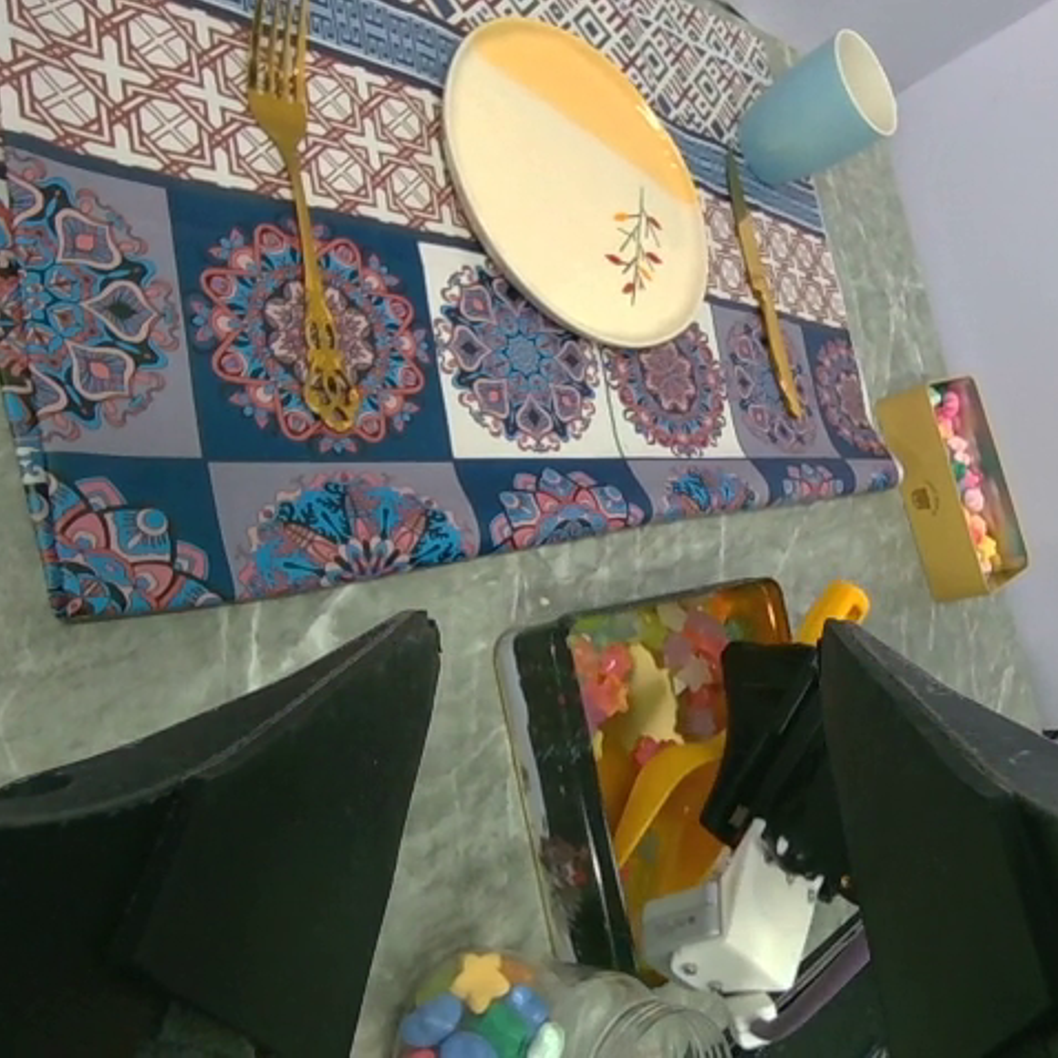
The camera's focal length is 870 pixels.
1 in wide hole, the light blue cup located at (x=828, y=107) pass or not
No.
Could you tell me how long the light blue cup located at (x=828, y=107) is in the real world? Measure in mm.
Around 118 mm long.
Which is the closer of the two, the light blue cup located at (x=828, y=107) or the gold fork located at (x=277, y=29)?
It looks like the gold fork is nearer.
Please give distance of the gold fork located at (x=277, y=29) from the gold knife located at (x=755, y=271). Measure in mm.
It comes to 360 mm.
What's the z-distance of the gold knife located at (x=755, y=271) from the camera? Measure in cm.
I'd say 65.6 cm.
